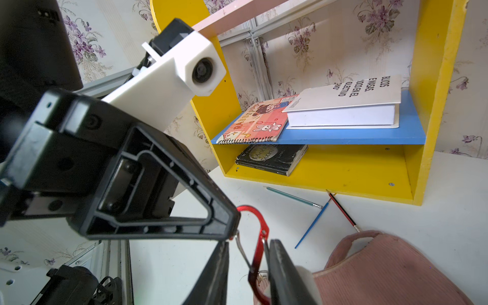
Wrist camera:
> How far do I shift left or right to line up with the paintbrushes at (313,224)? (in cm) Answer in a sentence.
The TCP must translate sideways to align with the paintbrushes at (313,224), by 14.0 centimetres right.
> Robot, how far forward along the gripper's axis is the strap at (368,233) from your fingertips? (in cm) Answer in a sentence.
Along the tool axis, the strap at (368,233) sits beyond the tool tip by 14.6 centimetres.
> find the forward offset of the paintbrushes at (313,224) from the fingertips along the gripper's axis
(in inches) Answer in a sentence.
Looking down the gripper's axis, the fingertips are behind the paintbrushes at (313,224) by 7.8 inches.
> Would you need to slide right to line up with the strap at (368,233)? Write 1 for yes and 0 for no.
1
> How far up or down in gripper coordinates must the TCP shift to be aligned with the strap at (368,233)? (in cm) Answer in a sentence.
The gripper's vertical error to the strap at (368,233), expressed in its own frame, is 16.5 centimetres down.
